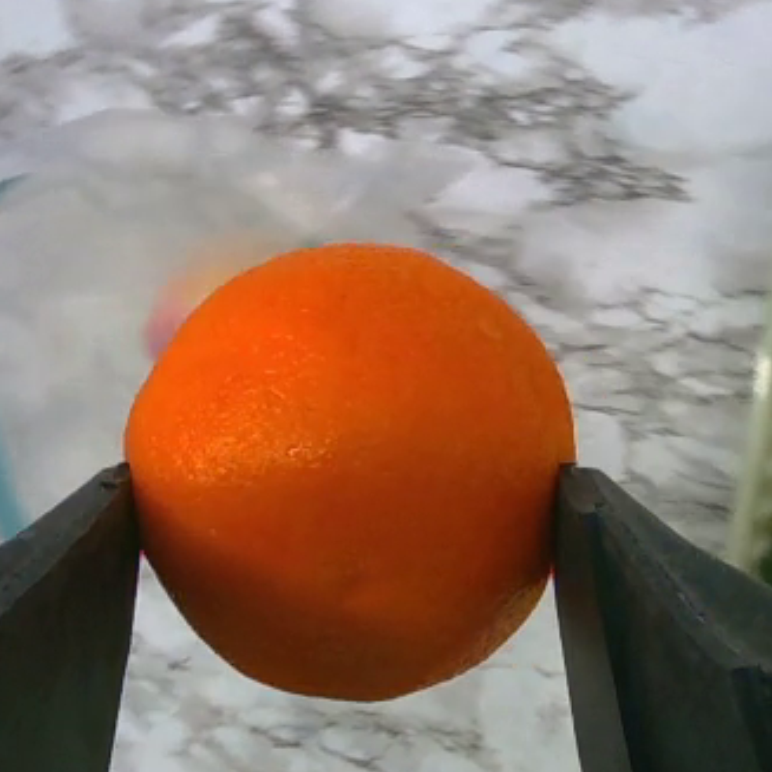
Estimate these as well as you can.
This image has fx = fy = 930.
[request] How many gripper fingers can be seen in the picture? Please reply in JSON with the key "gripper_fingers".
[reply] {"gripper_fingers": 2}
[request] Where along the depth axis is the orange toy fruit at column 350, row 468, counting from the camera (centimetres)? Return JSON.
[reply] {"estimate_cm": 12.7}
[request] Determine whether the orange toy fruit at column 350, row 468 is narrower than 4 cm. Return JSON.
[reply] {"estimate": false}
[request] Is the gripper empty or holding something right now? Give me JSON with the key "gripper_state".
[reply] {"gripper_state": "holding something"}
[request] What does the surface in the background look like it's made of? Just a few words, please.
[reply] White and grey marble, or a marble-look material
